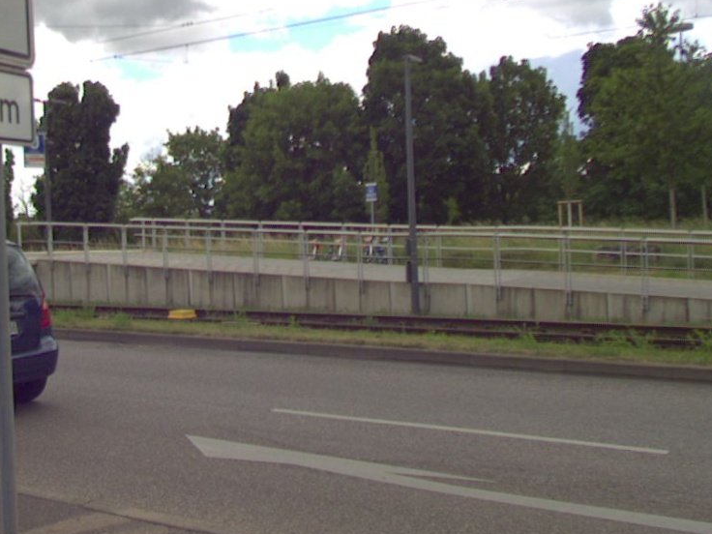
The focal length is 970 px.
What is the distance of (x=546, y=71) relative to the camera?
49102 millimetres

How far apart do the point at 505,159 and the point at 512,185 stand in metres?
1.68

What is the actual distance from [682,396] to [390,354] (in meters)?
3.29

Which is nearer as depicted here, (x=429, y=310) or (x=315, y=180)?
(x=429, y=310)

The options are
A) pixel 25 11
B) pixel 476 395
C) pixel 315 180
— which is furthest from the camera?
pixel 315 180

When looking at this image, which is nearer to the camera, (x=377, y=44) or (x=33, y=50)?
(x=33, y=50)

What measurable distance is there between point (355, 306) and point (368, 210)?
20.6 m

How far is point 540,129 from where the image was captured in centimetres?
4713

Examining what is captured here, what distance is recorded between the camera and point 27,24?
4162 millimetres

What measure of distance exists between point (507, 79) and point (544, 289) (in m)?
33.7

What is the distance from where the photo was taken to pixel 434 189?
48.8 metres

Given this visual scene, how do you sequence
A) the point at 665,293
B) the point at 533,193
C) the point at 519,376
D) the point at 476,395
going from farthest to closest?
the point at 533,193, the point at 665,293, the point at 519,376, the point at 476,395

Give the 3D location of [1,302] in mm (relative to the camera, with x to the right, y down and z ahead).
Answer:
(-2454, 248, 6427)

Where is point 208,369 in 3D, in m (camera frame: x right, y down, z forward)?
(-1.65, 1.11, 10.68)

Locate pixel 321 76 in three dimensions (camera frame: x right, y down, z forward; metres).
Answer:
(-1.70, -8.83, 46.49)

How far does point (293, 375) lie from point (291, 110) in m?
34.5

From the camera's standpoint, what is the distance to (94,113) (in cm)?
5481

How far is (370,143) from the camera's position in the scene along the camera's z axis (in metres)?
45.6

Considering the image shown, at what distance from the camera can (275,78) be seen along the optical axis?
50.8 metres

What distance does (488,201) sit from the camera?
52.1 m

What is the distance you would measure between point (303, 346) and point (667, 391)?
420 centimetres

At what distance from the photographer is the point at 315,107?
44523 millimetres

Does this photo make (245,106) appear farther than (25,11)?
Yes
